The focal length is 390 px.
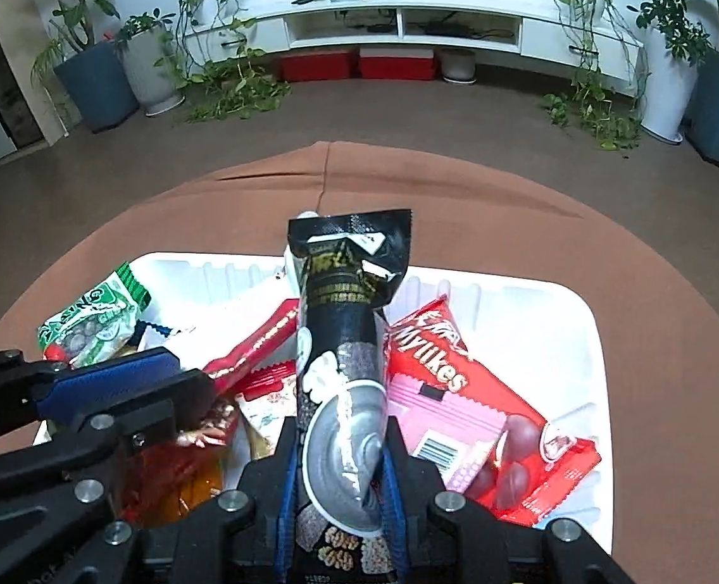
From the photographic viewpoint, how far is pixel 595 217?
0.262 meters

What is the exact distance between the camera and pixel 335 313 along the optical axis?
4.49 inches

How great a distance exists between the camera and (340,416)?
92mm

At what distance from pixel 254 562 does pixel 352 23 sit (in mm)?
2057

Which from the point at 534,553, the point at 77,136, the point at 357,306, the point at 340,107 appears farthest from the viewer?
the point at 77,136

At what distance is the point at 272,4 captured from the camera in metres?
1.482

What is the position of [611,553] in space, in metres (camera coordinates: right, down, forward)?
(0.120, 0.116, 0.120)

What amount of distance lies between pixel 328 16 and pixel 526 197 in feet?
6.000

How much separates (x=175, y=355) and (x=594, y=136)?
173.5 cm

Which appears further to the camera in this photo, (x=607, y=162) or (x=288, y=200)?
(x=607, y=162)

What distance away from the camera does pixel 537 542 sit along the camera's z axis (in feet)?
0.203

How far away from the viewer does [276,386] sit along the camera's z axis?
0.154 metres

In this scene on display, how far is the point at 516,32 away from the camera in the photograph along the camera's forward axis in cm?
130.3

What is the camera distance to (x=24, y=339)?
0.766 feet

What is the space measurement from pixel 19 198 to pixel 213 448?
2.495 meters

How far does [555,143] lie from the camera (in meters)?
1.274

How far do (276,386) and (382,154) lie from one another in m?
0.226

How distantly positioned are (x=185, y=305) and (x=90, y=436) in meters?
0.145

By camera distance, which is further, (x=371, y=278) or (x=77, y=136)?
(x=77, y=136)

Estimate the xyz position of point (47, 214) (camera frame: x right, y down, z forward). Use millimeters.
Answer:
(-1446, -408, 1362)

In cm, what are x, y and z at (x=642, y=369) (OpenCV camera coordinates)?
(16.6, 4.0, 17.9)

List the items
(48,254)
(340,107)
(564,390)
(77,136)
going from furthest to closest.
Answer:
(77,136) → (340,107) → (48,254) → (564,390)
